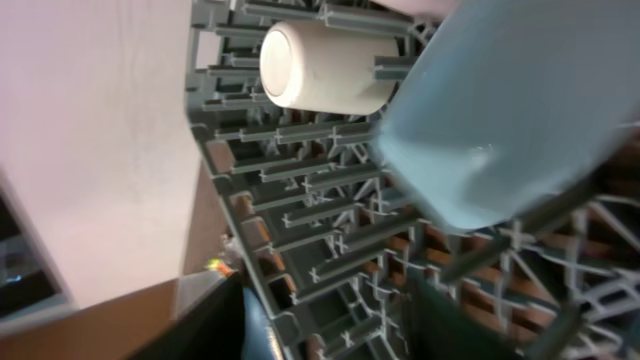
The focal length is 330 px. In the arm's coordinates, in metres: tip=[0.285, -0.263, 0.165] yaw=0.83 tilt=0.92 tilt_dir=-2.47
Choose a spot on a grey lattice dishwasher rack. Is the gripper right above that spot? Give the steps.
Grey lattice dishwasher rack: at (287, 176)
Where the gripper would land: (542, 186)
Gap right in the picture ≈ -0.200 m
Gap up in the picture ≈ -0.034 m (measured in the arm's xy plane; from this camera angle, the point appears above the landing spot)
Picture right, in the arm's axes = (cos(yaw), sin(yaw)) = (cos(0.83), sin(0.83)) = (0.675, 0.738)
Picture up, in the arm's axes = (-sin(yaw), cos(yaw)) = (-0.738, 0.675)
Move = gap right × picture right + gap up × picture up = -0.200 × (0.675, 0.738) + (-0.034) × (-0.738, 0.675) = (-0.110, -0.171) m
Target = tip + move = (0.285, -0.263) + (-0.110, -0.171) = (0.175, -0.434) m
Distance to move = √((-0.110)² + (-0.171)²) = 0.203 m
Lined up (within 0.02 m)? 0.203 ≥ 0.02, so no
